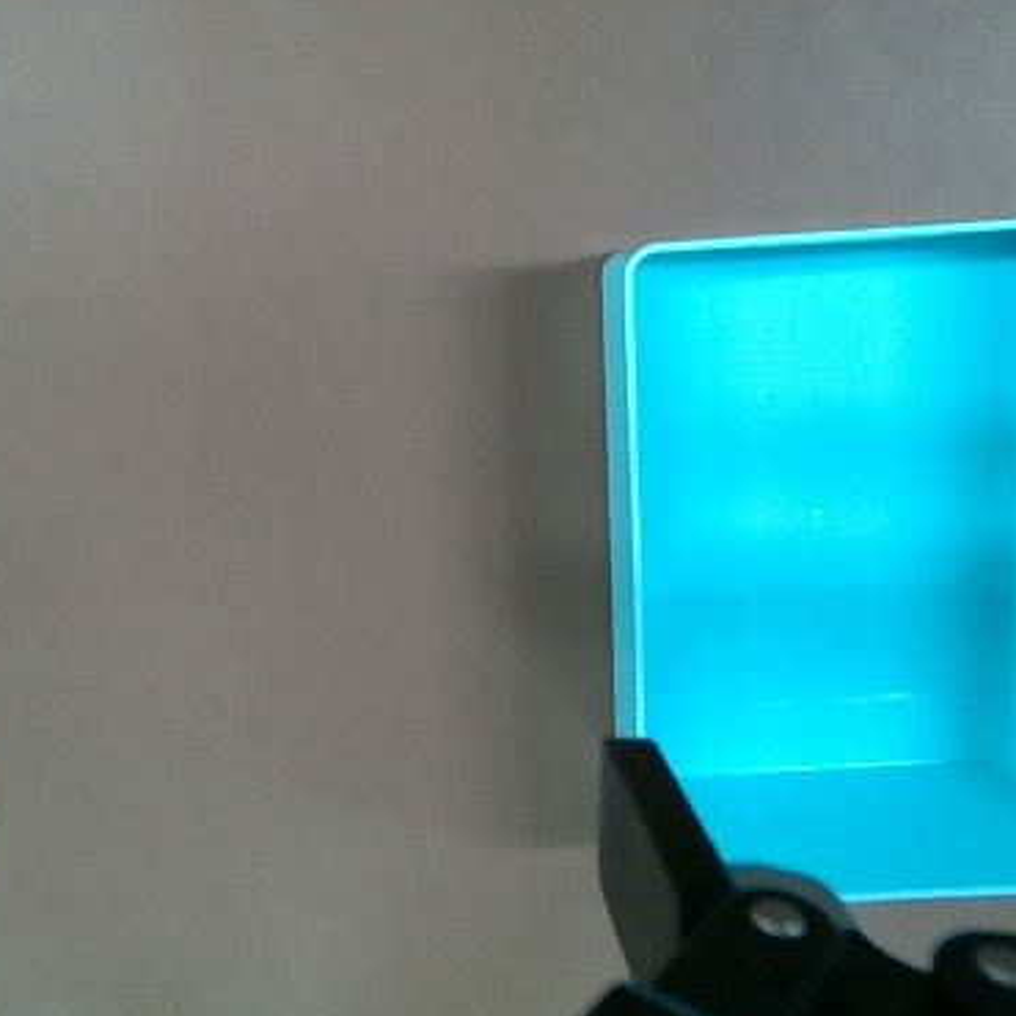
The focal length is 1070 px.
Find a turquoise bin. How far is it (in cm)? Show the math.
Pixel: (890, 444)
Endpoints: (893, 230), (912, 896)
Size in the image = √((912 − 893)² + (896 − 230)²) = 666 px
Actual size ≈ 32.3 cm
Distance from the camera = focal length × actual size / size in the image = 1070 × 32.3 / 666 = 51.9 cm
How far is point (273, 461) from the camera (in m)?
0.573
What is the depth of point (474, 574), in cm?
58.1
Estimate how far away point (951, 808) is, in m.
0.546
